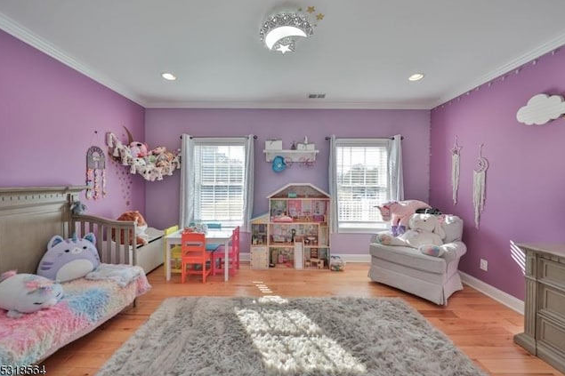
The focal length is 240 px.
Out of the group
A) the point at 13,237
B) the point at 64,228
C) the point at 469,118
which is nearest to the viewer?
the point at 13,237

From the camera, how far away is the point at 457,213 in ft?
10.5

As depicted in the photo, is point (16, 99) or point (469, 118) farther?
point (469, 118)

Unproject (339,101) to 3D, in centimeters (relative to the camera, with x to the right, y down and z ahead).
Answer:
(89, -134, 367)

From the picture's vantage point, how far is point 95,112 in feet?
9.27

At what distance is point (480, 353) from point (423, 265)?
876 millimetres

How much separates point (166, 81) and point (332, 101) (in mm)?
2339

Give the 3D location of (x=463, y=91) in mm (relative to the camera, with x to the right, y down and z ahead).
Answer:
(2363, -1269, 3095)

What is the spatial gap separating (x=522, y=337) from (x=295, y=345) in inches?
70.9

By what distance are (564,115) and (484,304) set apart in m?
1.96

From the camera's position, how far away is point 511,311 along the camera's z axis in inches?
94.2

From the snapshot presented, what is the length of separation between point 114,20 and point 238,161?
7.37ft

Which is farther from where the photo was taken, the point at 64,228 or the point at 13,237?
the point at 64,228

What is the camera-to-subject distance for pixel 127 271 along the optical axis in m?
2.20

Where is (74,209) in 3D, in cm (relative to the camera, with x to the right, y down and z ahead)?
(-213, 22, 241)

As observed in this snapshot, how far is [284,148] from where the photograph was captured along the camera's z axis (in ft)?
12.5

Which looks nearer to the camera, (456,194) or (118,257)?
(118,257)

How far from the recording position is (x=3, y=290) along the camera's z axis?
1.58m

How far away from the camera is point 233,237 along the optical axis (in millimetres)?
3405

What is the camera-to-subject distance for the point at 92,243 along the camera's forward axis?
2331 millimetres

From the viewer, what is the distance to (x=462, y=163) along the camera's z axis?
10.2 feet

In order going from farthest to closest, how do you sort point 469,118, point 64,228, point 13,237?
1. point 469,118
2. point 64,228
3. point 13,237

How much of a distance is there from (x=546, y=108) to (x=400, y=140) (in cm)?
166
